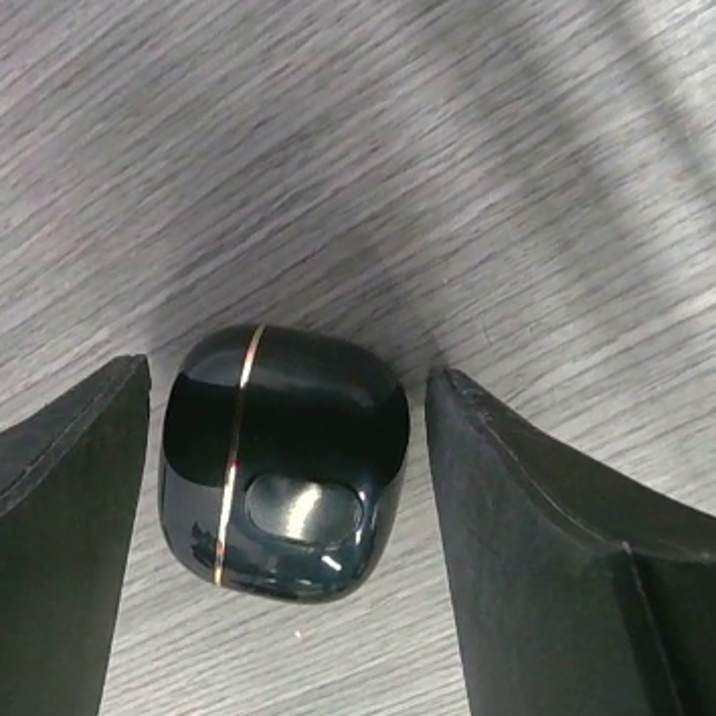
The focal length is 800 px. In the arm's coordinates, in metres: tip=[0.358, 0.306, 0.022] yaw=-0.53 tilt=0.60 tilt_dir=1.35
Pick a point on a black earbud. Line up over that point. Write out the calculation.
Black earbud: at (286, 427)
Spot straight below the gripper: (285, 391)
Gap right in the picture ≈ 0.004 m
Gap up in the picture ≈ 0.000 m
Picture right, in the arm's axes = (cos(yaw), sin(yaw)) = (cos(-0.53), sin(-0.53)) = (0.863, -0.506)
Picture up, in the arm's axes = (-sin(yaw), cos(yaw)) = (0.506, 0.863)
Move = gap right · picture right + gap up · picture up = 0.004 · (0.863, -0.506) + 0.000 · (0.506, 0.863) = (0.003, -0.002) m
Target = tip + move = (0.358, 0.306) + (0.003, -0.002) = (0.361, 0.304) m
Length of the move = √(0.003² + (-0.002)²) = 0.004 m
Already lined up (within 0.02 m)? 0.004 < 0.02, so yes
